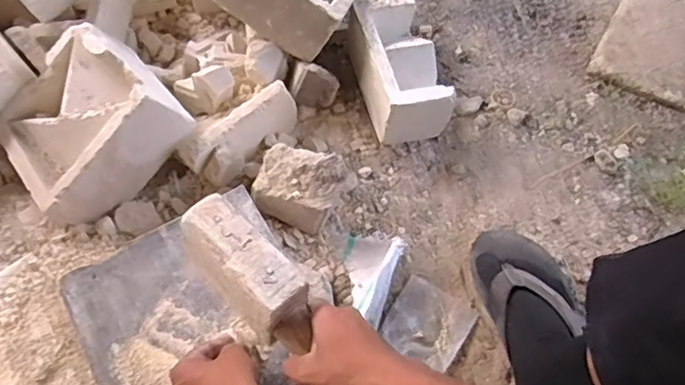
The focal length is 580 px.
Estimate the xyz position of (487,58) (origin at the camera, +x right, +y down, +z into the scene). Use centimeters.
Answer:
(23.8, -22.0, 95.3)

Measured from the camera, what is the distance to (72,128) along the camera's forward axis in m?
0.754

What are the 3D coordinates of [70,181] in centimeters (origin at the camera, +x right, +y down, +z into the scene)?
(-33.3, -1.3, 71.4)

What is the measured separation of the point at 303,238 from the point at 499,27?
513 millimetres

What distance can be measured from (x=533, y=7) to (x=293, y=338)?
0.763 metres

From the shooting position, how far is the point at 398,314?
0.743 meters

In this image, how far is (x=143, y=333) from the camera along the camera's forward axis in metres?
0.651

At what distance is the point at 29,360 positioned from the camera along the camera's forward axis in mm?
637

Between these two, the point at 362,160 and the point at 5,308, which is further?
the point at 362,160

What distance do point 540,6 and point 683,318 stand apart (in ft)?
2.478

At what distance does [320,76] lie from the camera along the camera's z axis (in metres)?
0.838

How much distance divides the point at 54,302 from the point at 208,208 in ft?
0.865

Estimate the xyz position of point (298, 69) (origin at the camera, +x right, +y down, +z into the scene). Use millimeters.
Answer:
(-65, -182, 859)

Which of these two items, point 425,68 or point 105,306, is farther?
point 425,68

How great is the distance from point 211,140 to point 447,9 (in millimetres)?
482

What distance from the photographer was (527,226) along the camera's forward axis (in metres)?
0.813

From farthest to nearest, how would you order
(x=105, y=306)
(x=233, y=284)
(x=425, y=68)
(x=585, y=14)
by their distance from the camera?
(x=585, y=14)
(x=425, y=68)
(x=105, y=306)
(x=233, y=284)

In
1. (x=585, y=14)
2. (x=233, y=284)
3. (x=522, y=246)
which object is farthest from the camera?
(x=585, y=14)

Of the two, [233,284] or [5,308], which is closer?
[233,284]

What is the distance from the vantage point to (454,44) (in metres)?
0.958

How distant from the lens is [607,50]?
910 millimetres

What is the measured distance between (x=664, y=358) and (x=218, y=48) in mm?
718

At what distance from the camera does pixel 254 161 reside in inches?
32.67
